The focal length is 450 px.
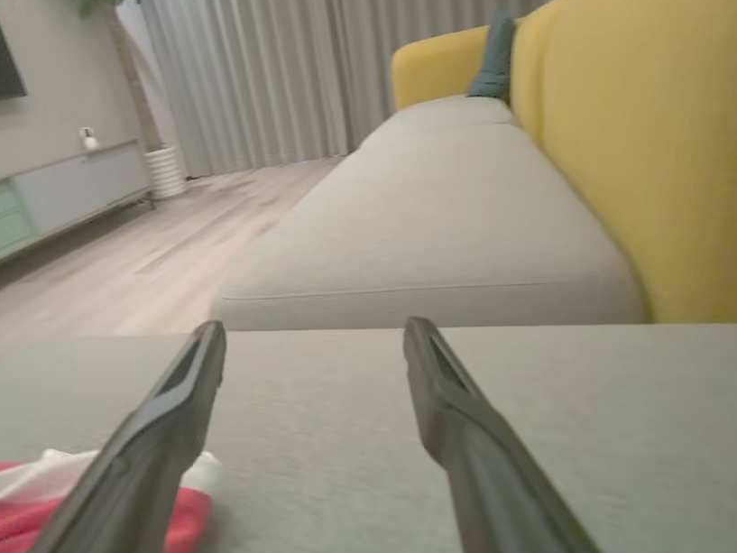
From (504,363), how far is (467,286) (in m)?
0.223

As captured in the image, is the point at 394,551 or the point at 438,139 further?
the point at 438,139

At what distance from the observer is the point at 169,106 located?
3.902 meters

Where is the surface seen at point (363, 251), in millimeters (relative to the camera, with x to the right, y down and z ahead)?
(-8, -34, 615)

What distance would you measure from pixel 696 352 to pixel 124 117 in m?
3.830

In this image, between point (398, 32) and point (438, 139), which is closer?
point (438, 139)

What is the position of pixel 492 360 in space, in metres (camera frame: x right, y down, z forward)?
(0.087, 0.059, 0.323)

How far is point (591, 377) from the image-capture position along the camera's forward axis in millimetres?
290

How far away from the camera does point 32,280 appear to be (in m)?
1.992

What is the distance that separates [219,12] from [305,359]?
4.021 m

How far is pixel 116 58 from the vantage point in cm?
319.7

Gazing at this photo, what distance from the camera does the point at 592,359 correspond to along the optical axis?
1.019 ft

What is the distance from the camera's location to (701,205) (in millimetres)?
443

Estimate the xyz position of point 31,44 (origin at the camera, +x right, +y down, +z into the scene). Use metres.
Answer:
(-2.072, -1.445, 2.505)

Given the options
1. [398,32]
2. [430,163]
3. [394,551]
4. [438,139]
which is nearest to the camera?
[394,551]

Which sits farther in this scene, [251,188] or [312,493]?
[251,188]

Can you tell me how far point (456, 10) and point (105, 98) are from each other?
260.5 centimetres

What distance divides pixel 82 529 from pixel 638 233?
636 mm

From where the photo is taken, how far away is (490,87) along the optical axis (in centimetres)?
219.5

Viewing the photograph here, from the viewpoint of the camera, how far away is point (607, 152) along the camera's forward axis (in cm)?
69.9

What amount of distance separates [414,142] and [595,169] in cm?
67.4

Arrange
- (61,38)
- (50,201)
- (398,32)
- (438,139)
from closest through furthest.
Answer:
(438,139), (50,201), (61,38), (398,32)

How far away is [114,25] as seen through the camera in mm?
3001
